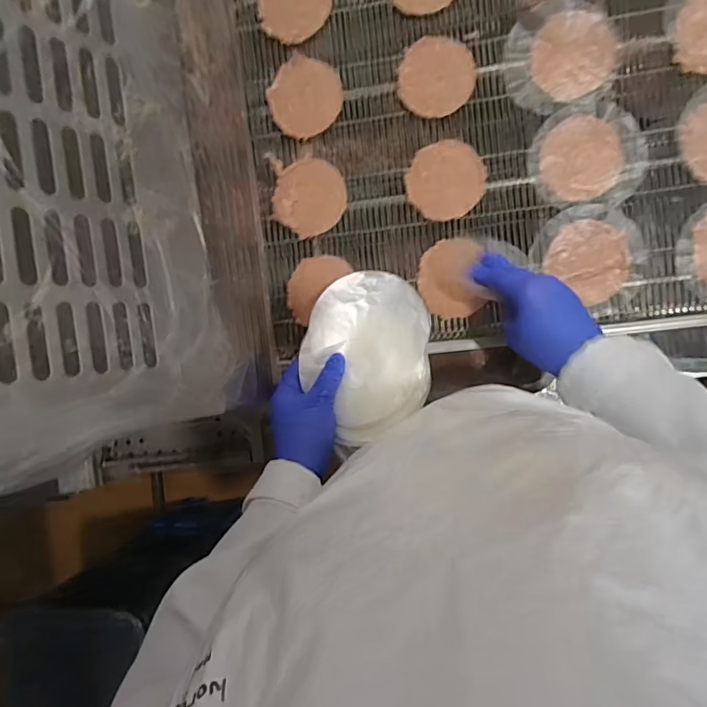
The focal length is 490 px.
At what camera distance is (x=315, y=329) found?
509 millimetres

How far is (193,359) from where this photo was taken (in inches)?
15.49

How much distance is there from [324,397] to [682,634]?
1.315 ft

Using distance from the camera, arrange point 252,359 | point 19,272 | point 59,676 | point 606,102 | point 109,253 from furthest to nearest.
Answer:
point 59,676 → point 606,102 → point 252,359 → point 109,253 → point 19,272

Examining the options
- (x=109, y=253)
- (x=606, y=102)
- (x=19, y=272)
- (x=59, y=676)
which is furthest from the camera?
(x=59, y=676)

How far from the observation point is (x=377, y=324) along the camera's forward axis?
1.653ft

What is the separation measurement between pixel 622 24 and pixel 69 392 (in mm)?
648

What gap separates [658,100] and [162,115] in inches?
20.02

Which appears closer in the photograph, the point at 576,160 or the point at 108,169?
the point at 108,169

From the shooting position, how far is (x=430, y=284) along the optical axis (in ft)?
1.866

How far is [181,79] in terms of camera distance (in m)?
0.409

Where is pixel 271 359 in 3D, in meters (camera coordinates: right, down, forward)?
(-0.087, 0.006, 0.527)

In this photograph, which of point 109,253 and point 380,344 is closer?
point 109,253

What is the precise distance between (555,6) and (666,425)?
1.517ft

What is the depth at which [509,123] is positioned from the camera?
1.834 ft

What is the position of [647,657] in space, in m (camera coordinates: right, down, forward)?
(0.065, 0.068, 0.107)

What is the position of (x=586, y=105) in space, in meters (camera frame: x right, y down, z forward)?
(0.258, -0.275, 0.542)

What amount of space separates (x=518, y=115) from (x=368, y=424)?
0.388m

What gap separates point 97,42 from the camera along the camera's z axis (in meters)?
0.360

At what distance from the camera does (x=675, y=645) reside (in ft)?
0.368

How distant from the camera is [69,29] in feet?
1.130

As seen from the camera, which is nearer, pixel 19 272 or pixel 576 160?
pixel 19 272

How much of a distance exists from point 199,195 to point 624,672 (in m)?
0.413
